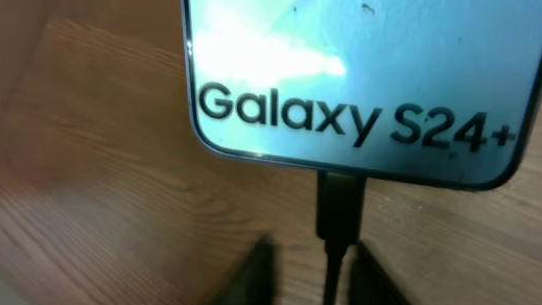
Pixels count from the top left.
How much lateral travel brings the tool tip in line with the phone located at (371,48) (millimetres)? 11 millimetres to the right.
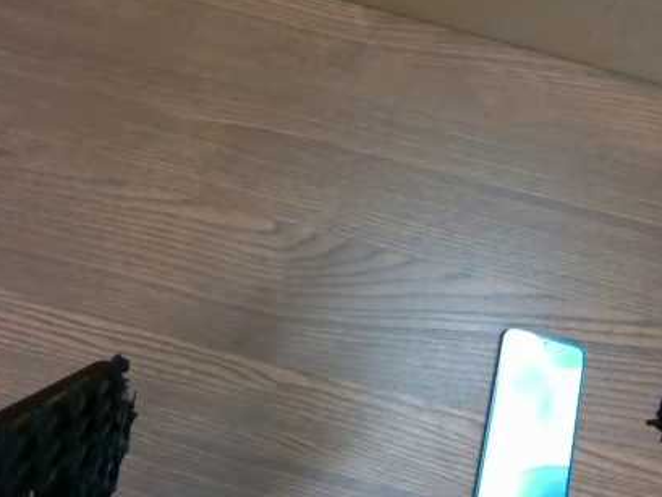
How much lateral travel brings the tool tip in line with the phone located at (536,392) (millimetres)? 135 millimetres to the right.
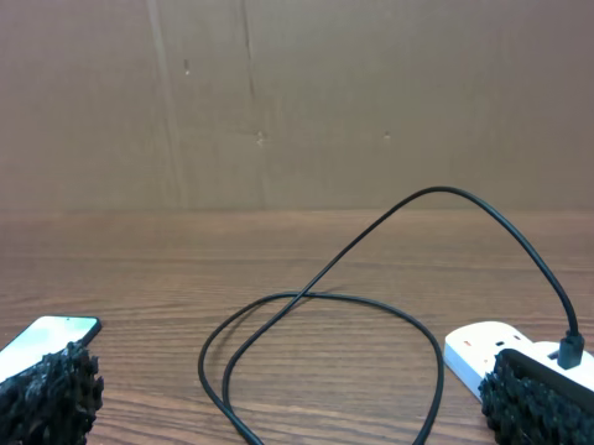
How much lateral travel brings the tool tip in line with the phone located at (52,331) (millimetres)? 248 millimetres to the left.
